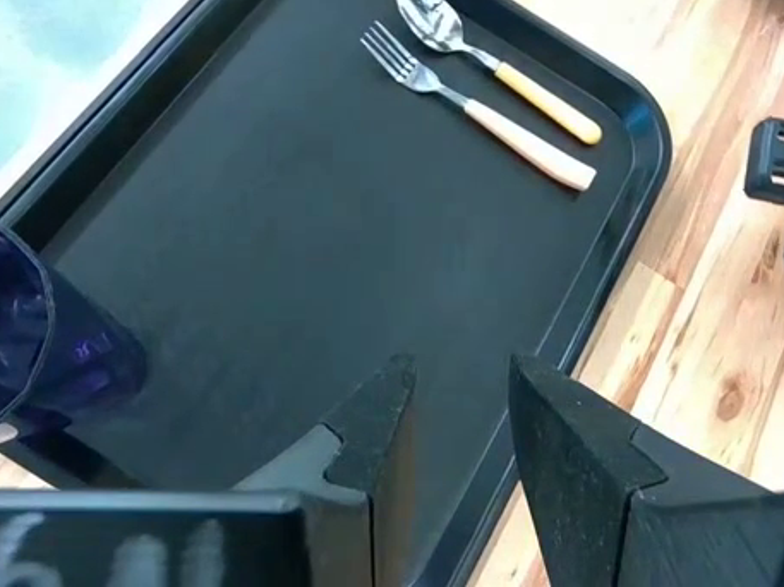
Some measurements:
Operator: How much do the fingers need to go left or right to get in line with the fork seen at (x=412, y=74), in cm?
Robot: That's 1.7 centimetres left.
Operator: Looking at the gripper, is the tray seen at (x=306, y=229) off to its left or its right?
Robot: Left for the tray seen at (x=306, y=229).
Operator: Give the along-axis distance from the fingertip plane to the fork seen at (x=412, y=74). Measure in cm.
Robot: 36.9 centimetres forward.
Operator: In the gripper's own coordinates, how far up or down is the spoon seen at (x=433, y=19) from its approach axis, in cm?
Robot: The gripper should go 10.1 centimetres up.
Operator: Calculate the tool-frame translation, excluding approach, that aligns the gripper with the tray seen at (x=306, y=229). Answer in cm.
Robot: Go 9.1 centimetres left and 4.4 centimetres down.
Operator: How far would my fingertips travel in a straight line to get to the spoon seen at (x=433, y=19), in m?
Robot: 0.401 metres away.
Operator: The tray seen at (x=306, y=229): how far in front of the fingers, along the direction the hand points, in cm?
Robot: Roughly 28.7 centimetres.
